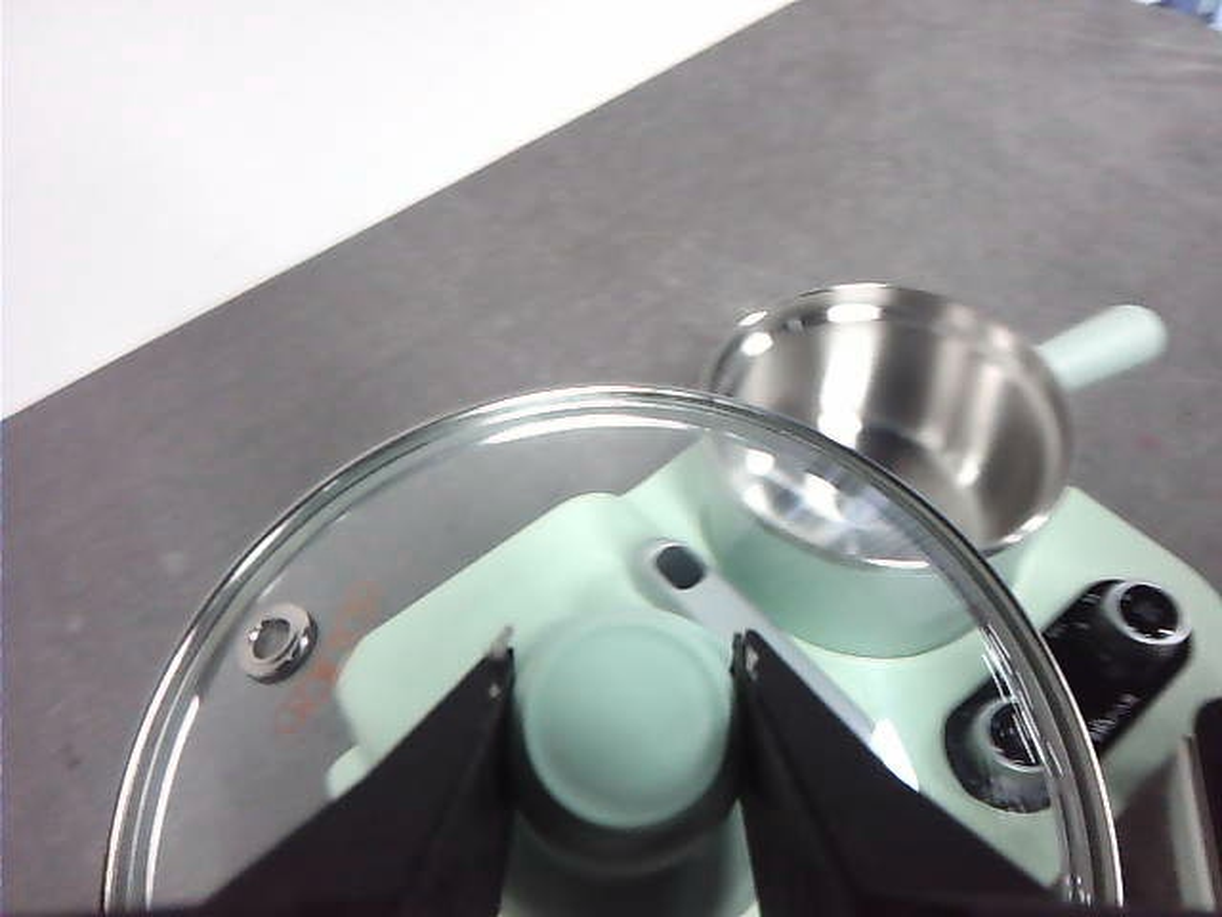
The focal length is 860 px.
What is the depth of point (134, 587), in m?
0.517
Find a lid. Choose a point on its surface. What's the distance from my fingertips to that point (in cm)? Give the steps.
Where the fingertips would meet: at (632, 667), depth ≈ 12.3 cm
Lid: at (569, 526), depth ≈ 17.3 cm
Forward = object depth - fingertip depth = 17.3 - 12.3 = 5.0 cm
Right of the fingertips ≈ -1.2 cm
Down from the fingertips ≈ -1.6 cm
Straight-line distance = √(forward² + right² + down²) = √(5.0² + (-1.2)² + (-1.6)²) = 5.4 cm
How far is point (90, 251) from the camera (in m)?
0.570
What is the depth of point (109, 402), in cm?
61.0
